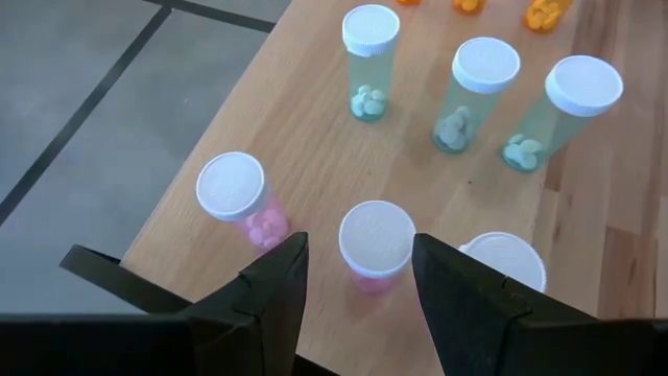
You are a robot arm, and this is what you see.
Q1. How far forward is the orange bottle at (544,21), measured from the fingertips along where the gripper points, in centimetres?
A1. ~14.9 cm

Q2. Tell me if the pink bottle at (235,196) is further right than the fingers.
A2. Nope

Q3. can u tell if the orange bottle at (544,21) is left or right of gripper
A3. Right

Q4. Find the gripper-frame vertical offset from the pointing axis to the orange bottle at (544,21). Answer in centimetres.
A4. 8.5 cm up

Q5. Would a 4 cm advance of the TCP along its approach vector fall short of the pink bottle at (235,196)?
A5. Nope

